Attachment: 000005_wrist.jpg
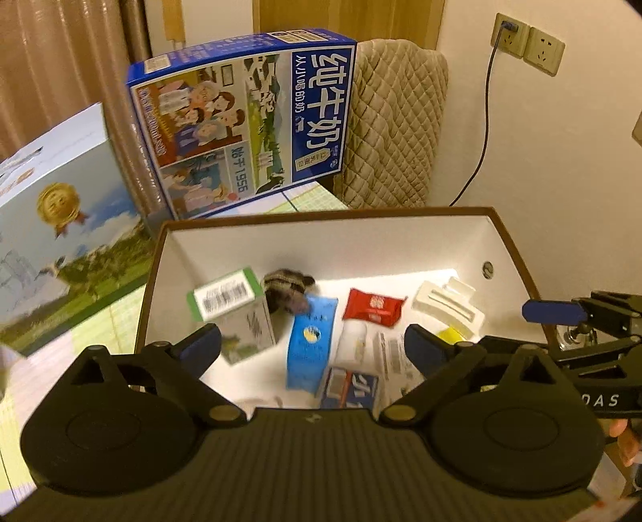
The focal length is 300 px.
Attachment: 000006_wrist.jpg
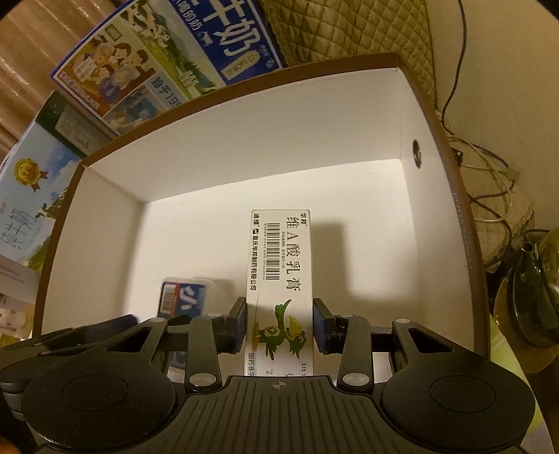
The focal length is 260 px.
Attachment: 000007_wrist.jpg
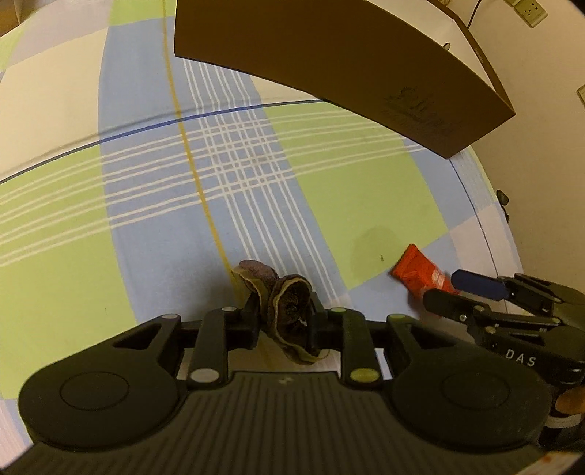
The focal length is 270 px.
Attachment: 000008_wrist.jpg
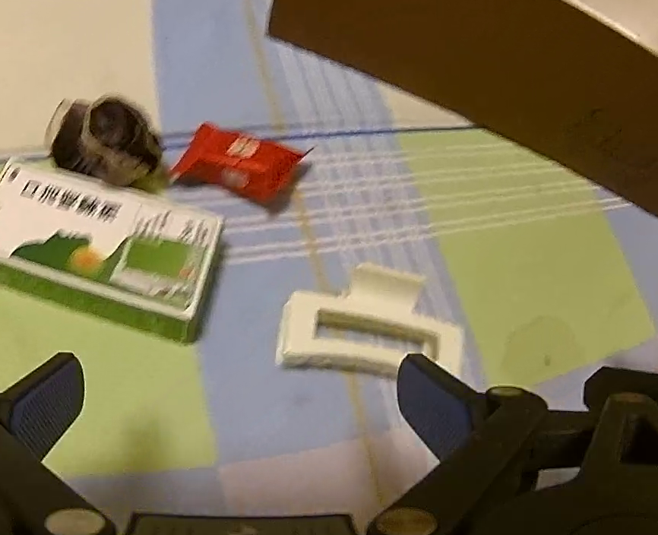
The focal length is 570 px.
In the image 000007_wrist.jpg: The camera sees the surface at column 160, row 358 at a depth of 6.7 cm.
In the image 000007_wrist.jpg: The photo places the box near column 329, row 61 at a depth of 20.6 cm.
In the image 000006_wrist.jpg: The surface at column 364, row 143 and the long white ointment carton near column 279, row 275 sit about 15.4 cm from each other.
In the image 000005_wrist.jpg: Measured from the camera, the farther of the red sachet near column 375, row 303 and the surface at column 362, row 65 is the surface at column 362, row 65.
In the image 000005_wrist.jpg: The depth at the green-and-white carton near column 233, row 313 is 21.1 cm.
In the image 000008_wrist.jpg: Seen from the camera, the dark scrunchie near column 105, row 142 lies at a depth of 24.9 cm.
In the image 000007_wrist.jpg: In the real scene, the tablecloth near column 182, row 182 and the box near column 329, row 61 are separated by 16.3 cm, point to point.
